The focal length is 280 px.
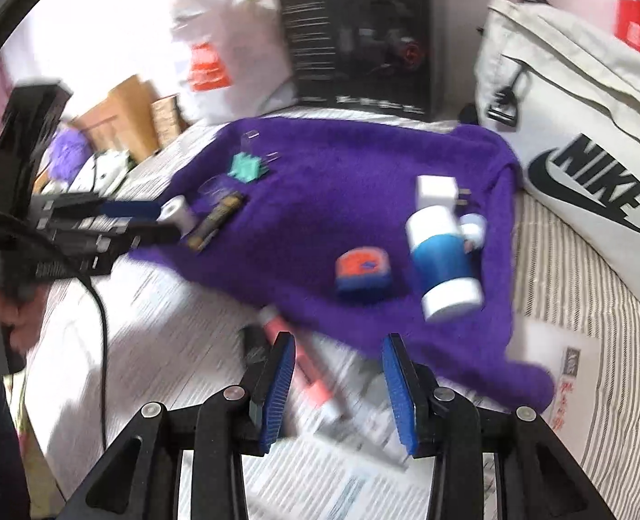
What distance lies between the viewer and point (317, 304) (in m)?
0.157

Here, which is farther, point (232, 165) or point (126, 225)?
point (232, 165)

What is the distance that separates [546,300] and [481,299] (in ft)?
0.272

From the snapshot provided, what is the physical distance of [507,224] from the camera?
16.6 centimetres

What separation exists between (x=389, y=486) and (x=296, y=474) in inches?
2.18

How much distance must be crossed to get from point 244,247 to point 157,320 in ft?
0.343

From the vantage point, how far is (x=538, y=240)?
19.2 centimetres

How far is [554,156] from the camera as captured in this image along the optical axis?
0.164 meters

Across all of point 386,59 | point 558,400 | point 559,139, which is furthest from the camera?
point 386,59

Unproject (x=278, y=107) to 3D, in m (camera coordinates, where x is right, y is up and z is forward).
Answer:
(-0.072, 0.249, 0.407)

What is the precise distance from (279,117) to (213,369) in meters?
0.289

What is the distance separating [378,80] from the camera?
310 mm

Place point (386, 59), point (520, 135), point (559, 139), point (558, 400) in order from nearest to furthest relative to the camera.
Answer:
point (558, 400) < point (559, 139) < point (520, 135) < point (386, 59)

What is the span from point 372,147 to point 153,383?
30.3cm

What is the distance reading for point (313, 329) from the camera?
17.8cm

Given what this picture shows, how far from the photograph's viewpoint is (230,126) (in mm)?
332

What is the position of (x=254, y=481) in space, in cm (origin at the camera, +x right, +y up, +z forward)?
(-4.4, -13.6, 13.1)

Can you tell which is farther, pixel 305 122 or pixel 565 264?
pixel 305 122

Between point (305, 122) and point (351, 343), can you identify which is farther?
point (305, 122)

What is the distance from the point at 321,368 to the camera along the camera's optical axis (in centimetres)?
17.1

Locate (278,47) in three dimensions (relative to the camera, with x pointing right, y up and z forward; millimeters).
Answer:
(-69, 317, 327)

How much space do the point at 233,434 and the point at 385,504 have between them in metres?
0.122

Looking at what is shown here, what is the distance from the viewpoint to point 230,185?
0.300m
